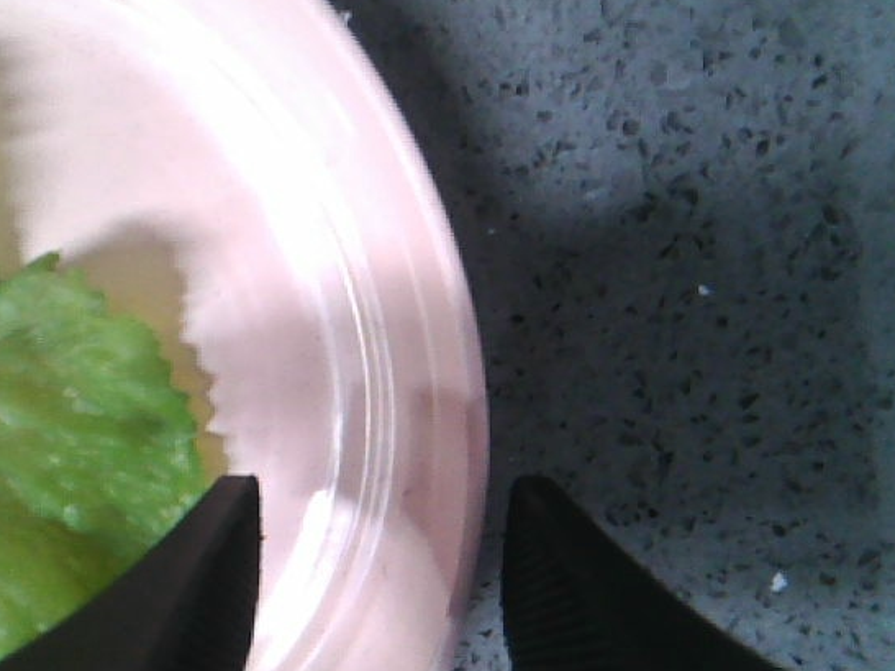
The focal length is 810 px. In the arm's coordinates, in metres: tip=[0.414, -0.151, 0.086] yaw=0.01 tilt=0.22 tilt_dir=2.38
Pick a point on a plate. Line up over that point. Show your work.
Plate: at (179, 128)
Spot straight below the gripper: (399, 494)
Offset right in the image ≈ -0.039 m
Offset up in the image ≈ 0.058 m
Image right, in the arm's axes = (cos(yaw), sin(yaw)) = (cos(0.01), sin(0.01)) = (1.000, 0.010)
Image up, in the arm's axes = (-sin(yaw), cos(yaw)) = (-0.010, 1.000)
Move = offset right × image right + offset up × image up = -0.039 × (1.000, 0.010) + 0.058 × (-0.010, 1.000) = (-0.040, 0.058) m
Target = tip + move = (0.414, -0.151) + (-0.040, 0.058) = (0.374, -0.093) m
Length of the move = √((-0.040)² + 0.058²) = 0.070 m
Lined up before the move (within 0.02 m)? 0.070 ≥ 0.02, so no
